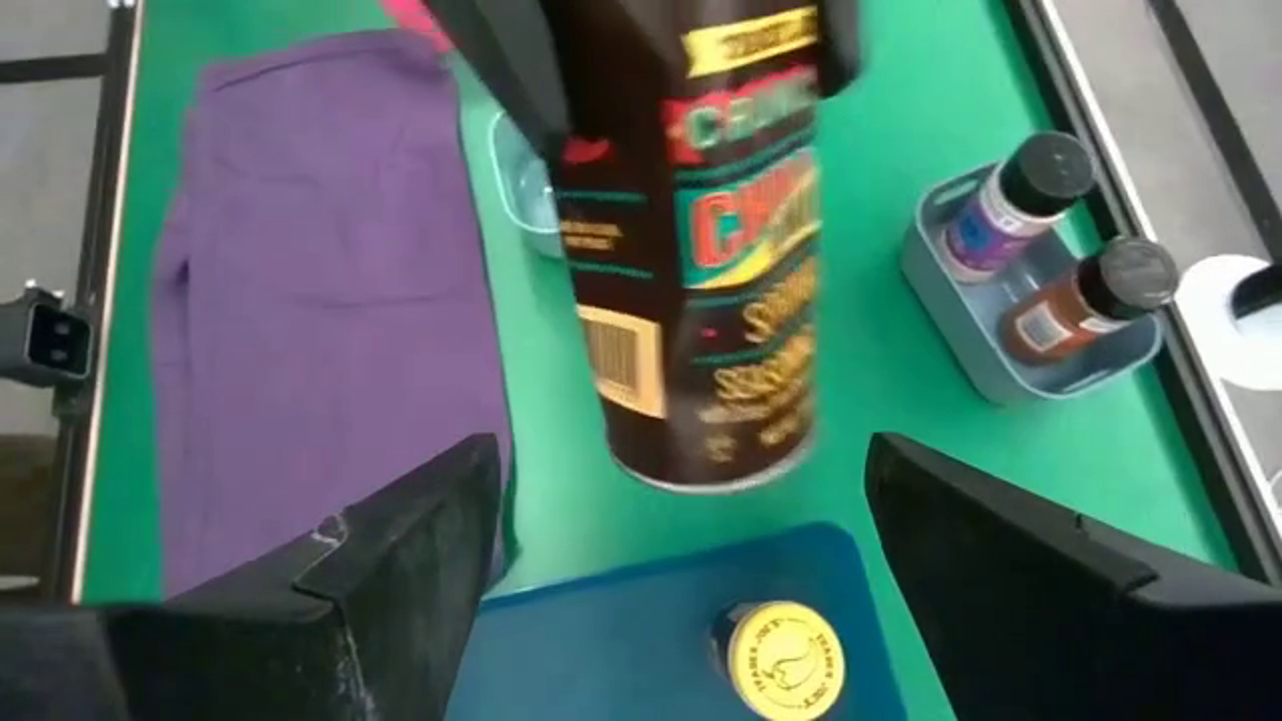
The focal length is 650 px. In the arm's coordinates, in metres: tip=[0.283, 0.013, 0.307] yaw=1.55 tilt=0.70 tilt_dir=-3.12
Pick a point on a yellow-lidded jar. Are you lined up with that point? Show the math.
Yellow-lidded jar: at (776, 641)
Going straight down, the gripper lands at: (693, 495)
Offset right in the picture: about 0.045 m
Offset up in the picture: about -0.041 m
Picture right, in the arm's axes = (cos(yaw), sin(yaw)) = (cos(1.55), sin(1.55)) = (0.021, 1.000)
Picture up, in the arm's axes = (-sin(yaw), cos(yaw)) = (-1.000, 0.021)
Move = offset right * picture right + offset up * picture up = 0.045 * (0.021, 1.000) + (-0.041) * (-1.000, 0.021) = (0.042, 0.044) m
New position = tip + move = (0.283, 0.013) + (0.042, 0.044) = (0.325, 0.057) m
Length of the move = sqrt(0.042^2 + 0.044^2) = 0.061 m
Lined up (within 0.02 m)? 0.061 >= 0.02, so no
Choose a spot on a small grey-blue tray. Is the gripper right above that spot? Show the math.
Small grey-blue tray: at (964, 307)
Going straight down, the gripper lands at: (693, 495)
Offset right in the picture: about 0.182 m
Offset up in the picture: about 0.147 m
Picture right, in the arm's axes = (cos(yaw), sin(yaw)) = (cos(1.55), sin(1.55)) = (0.021, 1.000)
Picture up, in the arm's axes = (-sin(yaw), cos(yaw)) = (-1.000, 0.021)
Move = offset right * picture right + offset up * picture up = 0.182 * (0.021, 1.000) + 0.147 * (-1.000, 0.021) = (-0.143, 0.185) m
New position = tip + move = (0.283, 0.013) + (-0.143, 0.185) = (0.140, 0.198) m
Length of the move = sqrt((-0.143)^2 + 0.185^2) = 0.234 m
Lined up (within 0.02 m)? 0.234 >= 0.02, so no
